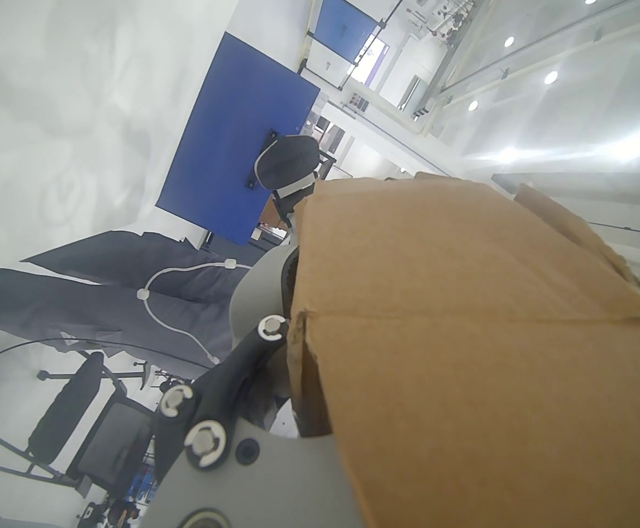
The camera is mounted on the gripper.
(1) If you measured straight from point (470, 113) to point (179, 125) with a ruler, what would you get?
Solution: Just about 686.3 centimeters.
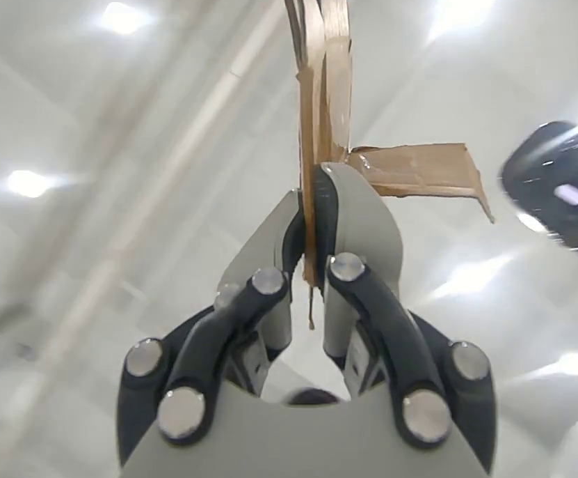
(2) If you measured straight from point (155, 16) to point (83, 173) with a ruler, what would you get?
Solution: Just about 239.2 centimeters.
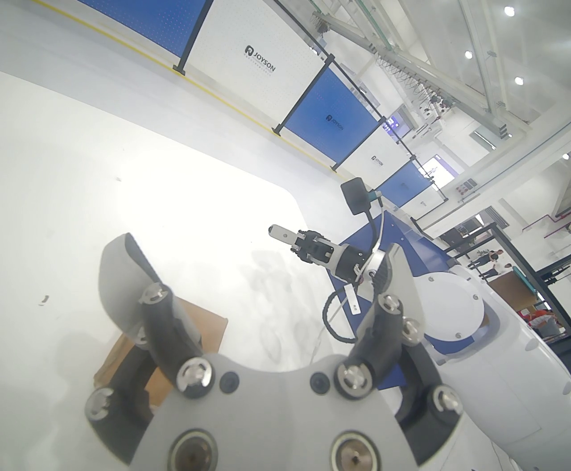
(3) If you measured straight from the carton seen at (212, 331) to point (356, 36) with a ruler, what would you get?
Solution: Just about 612.3 centimeters.
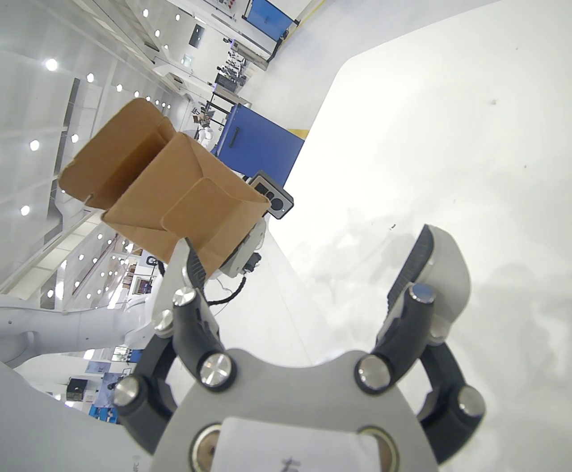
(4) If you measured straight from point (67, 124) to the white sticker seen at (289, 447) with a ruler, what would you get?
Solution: Just about 656.4 centimeters.
